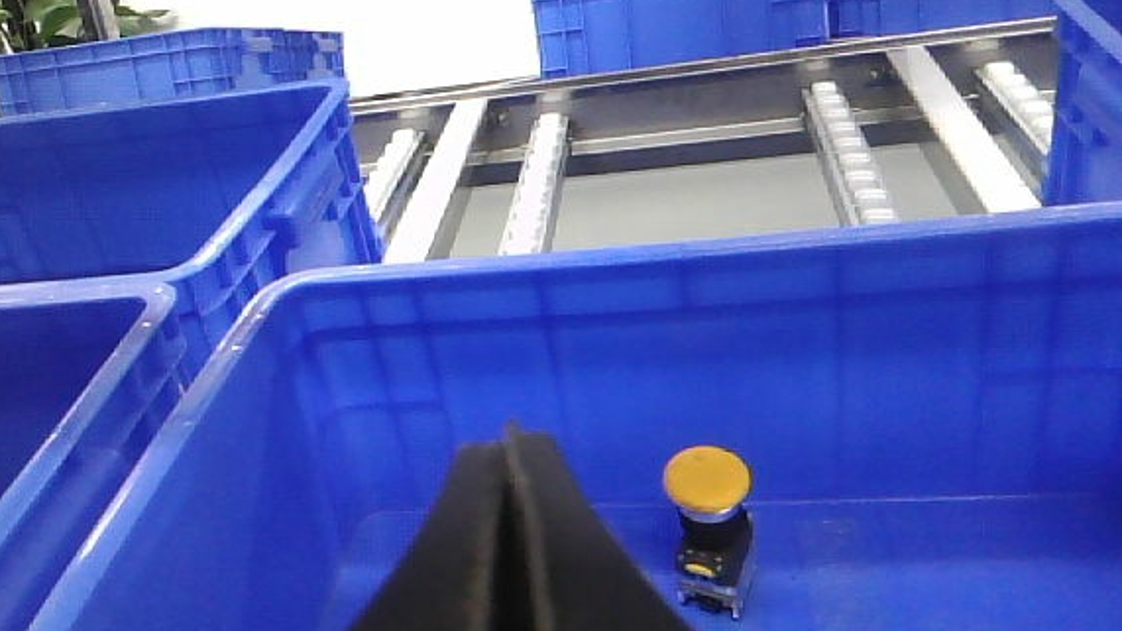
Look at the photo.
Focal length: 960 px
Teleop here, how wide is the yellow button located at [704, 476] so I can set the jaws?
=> 3.7 cm
